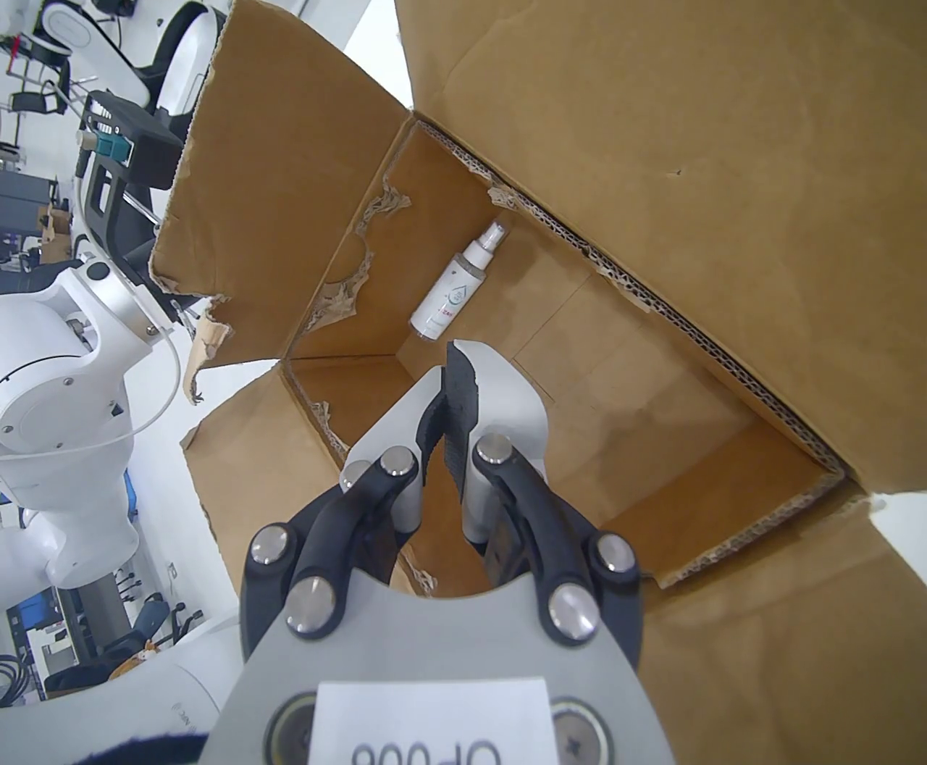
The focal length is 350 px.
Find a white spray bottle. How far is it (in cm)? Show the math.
Pixel: (465, 274)
Edges: (418, 334), (502, 225)
Size in pixels = √((502 − 418)² + (334 − 225)²) = 138 px
Real size ≈ 13.9 cm
Distance = focal length × real size / size in pixels = 350 × 13.9 / 138 = 35.3 cm
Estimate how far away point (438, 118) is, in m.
0.203
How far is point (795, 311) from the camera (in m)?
0.112
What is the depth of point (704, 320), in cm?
13.9
